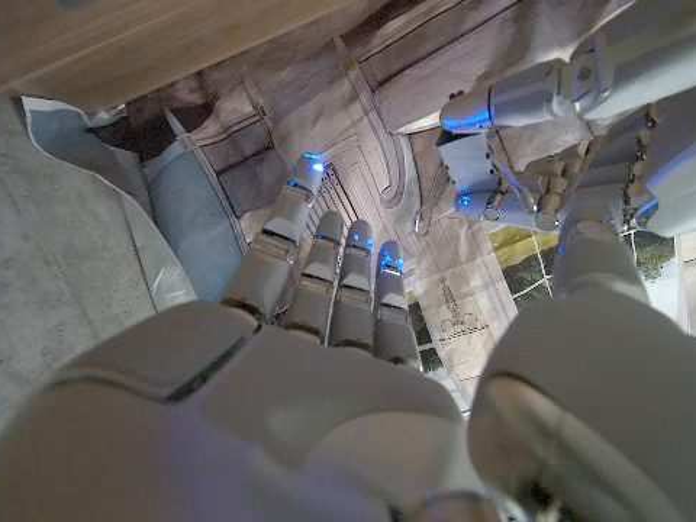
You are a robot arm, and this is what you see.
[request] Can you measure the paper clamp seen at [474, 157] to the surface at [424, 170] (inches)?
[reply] Best guess: 19.2 in.
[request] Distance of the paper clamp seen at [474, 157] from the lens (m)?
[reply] Estimated at 0.172 m.
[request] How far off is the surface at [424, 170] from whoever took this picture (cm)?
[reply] I'd estimate 63.8 cm.
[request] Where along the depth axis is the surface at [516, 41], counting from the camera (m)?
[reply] Somewhere near 0.554 m.
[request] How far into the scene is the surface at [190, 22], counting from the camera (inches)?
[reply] 20.3 in.
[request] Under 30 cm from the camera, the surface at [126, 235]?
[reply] no
